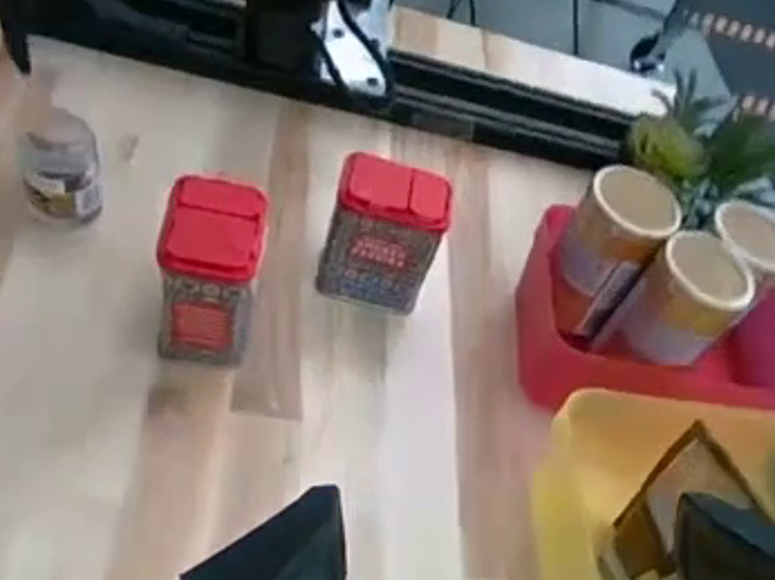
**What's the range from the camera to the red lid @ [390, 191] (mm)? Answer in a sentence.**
It's 428 millimeters away.

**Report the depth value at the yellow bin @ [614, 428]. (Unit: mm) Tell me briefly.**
442 millimeters.

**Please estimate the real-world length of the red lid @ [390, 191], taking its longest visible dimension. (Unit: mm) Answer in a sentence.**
I'd guess 66 millimeters.

